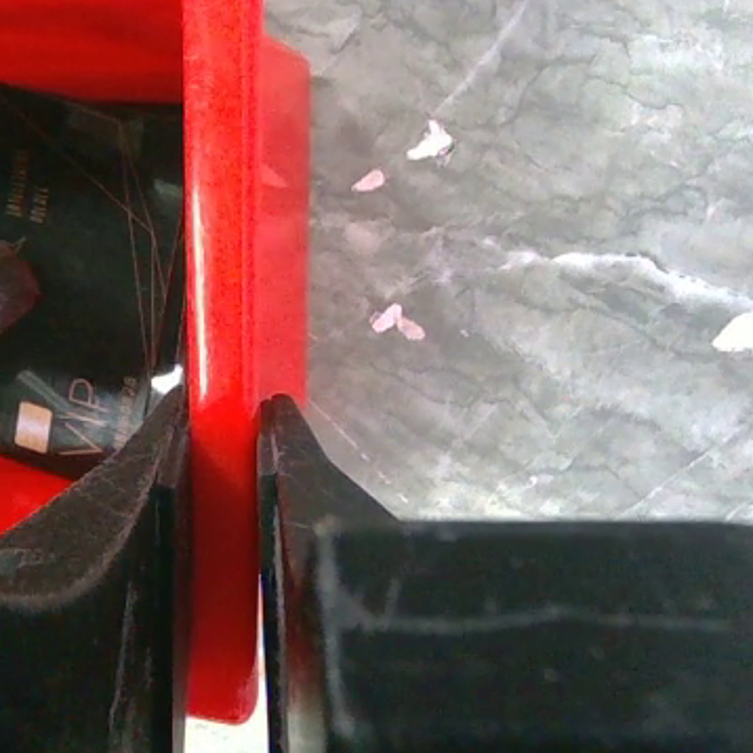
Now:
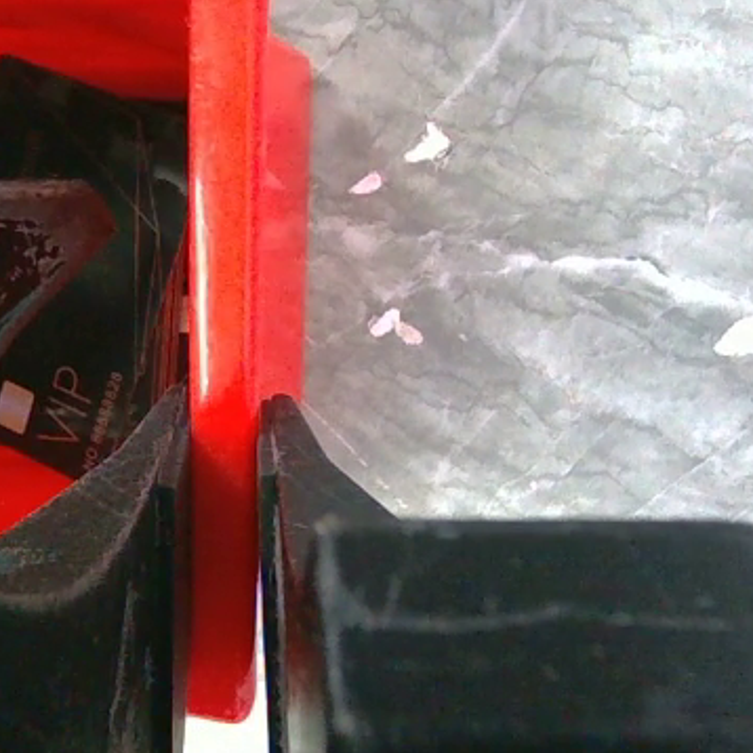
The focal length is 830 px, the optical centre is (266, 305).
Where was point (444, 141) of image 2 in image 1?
[446, 139]
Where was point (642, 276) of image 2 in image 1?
[641, 272]
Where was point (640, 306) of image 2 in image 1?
[639, 301]
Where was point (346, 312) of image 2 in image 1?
[348, 308]
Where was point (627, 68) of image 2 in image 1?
[628, 67]
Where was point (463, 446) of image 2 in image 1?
[464, 441]
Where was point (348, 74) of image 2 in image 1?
[351, 72]
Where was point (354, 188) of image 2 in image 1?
[357, 185]
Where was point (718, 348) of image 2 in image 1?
[716, 343]
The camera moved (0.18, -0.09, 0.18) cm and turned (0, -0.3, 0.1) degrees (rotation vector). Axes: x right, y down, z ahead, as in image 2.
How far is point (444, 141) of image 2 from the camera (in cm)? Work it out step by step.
Match in image 1: (446, 139)
Lens distortion: small
Without the rotation = (446, 139) rotated by (0, 0.3, -0.1) degrees = (450, 138)
Shift in x = 450 - 444 = 6 px, too small to triangulate
Depth by eye ≈ 18.1 cm
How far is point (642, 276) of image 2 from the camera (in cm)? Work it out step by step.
Match in image 1: (641, 272)
Lens distortion: small
Without the rotation = (641, 272) rotated by (0, 0.3, -0.1) degrees = (646, 271)
Shift in y = 271 - 276 = -5 px, too small to triangulate
Depth by eye ≈ 17.5 cm
